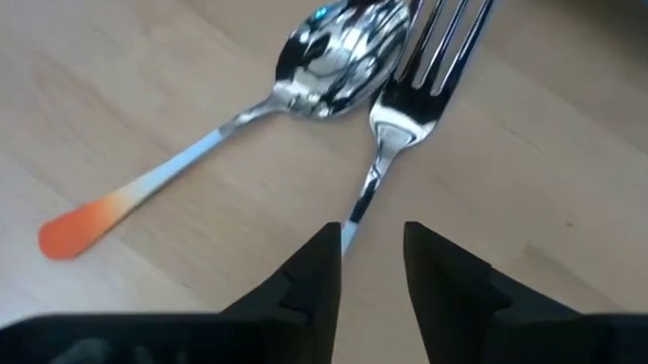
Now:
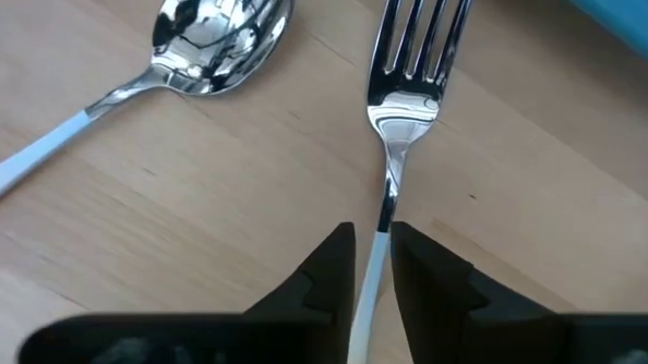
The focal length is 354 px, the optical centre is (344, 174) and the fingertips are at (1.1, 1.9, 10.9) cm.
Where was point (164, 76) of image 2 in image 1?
[287, 101]
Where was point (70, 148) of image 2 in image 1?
[203, 162]
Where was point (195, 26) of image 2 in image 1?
[318, 59]
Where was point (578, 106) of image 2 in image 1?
out of view
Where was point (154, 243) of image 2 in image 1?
[256, 242]
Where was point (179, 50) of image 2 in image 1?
[302, 82]
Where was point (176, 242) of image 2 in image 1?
[272, 242]
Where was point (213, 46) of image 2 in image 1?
[332, 75]
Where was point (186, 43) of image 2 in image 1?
[308, 73]
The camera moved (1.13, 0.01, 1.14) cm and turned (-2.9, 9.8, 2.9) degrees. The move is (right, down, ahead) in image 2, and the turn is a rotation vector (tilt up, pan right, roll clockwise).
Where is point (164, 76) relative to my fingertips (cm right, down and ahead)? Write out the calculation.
Match in image 1: (287, 101)
Lens distortion: small
Without the rotation = (287, 101) rotated by (2.9, -9.8, -2.9) degrees = (217, 83)
Shift in x = 217 − 164 = 53 px
Pixels from centre = 217 − 344 = -127 px
Depth = (focal length × move right − pixels from centre × move ahead) ÷ shift = (354 × 1.13 − (-127) × 1.14) ÷ 53 = (400.02 − (-144.78)) ÷ 53 = 544.8 ÷ 53 = 10.3 cm
Right of the camera = (x − centre x) × depth ÷ focal length = (164 − 344) × 10.3 ÷ 354 = -5.2 cm
Down from the camera = (y − centre y) × depth ÷ focal length = (76 − 174) × 10.3 ÷ 354 = -2.9 cm
From the fingertips = (right, down, depth) − fingertips = (-5.2, -2.9, 10.3) − (1.1, 1.9, 10.9) = (-6.3, -4.8, -0.6) cm
Would the fingertips close on that exact spot? no
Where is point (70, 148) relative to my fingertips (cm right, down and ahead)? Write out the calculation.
Match in image 1: (203, 162)
Lens distortion: small
Without the rotation = (203, 162) rotated by (2.9, -9.8, -2.9) degrees = (125, 152)
Shift in x = 125 − 70 = 55 px
Pixels from centre = 125 − 344 = -219 px
Depth = (focal length × move right − pixels from centre × move ahead) ÷ shift = (354 × 1.13 − (-219) × 1.14) ÷ 55 = (400.02 − (-249.66)) ÷ 55 = 649.68 ÷ 55 = 11.8 cm
Right of the camera = (x − centre x) × depth ÷ focal length = (70 − 344) × 11.8 ÷ 354 = -9.1 cm
Down from the camera = (y − centre y) × depth ÷ focal length = (148 − 174) × 11.8 ÷ 354 = -0.9 cm
From the fingertips = (right, down, depth) − fingertips = (-9.1, -0.9, 11.8) − (1.1, 1.9, 10.9) = (-10.2, -2.8, 0.9) cm
Would the fingertips close on that exact spot? no
